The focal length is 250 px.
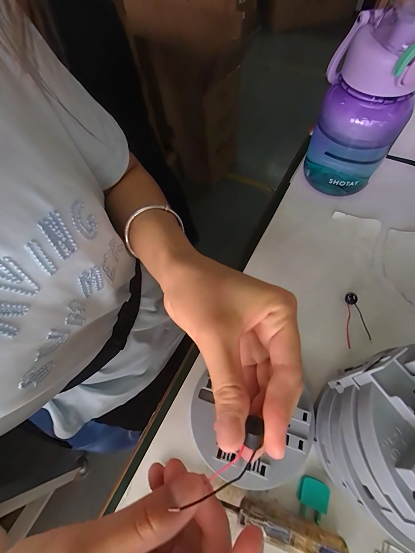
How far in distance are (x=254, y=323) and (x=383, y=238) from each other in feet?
0.78

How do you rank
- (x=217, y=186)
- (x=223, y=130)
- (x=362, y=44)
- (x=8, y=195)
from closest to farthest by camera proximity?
(x=8, y=195) → (x=362, y=44) → (x=223, y=130) → (x=217, y=186)

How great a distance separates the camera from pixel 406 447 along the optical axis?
4.84 inches

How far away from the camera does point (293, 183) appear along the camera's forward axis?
1.083 ft

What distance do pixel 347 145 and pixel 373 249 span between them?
11.9 centimetres

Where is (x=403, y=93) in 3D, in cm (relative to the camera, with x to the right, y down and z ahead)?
(17.0, -15.8, 20.4)

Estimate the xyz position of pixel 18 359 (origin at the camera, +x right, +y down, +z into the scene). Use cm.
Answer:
(-12.2, 5.4, 16.9)

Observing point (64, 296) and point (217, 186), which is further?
point (217, 186)

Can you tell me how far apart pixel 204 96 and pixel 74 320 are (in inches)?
47.12

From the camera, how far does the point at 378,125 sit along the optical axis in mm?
235

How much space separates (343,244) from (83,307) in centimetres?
28.3

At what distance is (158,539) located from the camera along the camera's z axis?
0.12 metres

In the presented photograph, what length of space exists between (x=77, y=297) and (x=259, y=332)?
14.4cm

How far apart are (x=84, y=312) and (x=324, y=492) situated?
9.40 inches

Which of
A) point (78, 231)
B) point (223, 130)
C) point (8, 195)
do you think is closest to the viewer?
point (8, 195)

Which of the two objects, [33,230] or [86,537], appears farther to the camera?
[33,230]

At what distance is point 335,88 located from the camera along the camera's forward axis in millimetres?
249

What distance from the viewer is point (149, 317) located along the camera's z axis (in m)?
0.36

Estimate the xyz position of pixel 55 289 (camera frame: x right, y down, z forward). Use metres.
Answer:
(-0.105, 0.009, 0.181)

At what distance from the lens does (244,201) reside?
135.5 cm

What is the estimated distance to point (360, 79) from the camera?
0.21 m

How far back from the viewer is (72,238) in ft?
0.58

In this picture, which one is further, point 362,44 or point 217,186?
point 217,186
